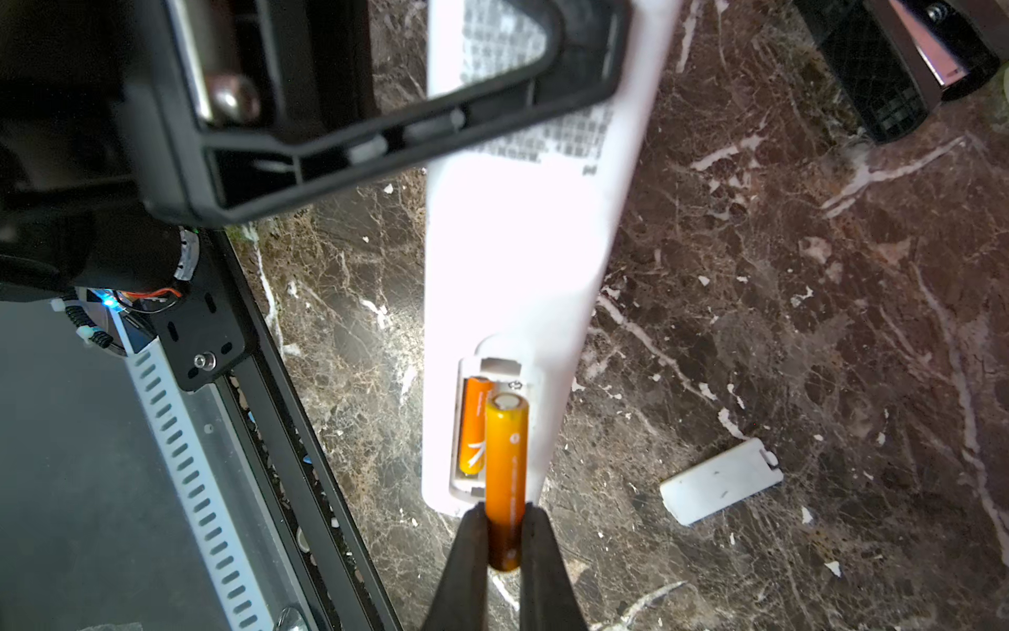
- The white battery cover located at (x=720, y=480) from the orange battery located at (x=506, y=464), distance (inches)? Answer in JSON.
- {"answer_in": 6.9}
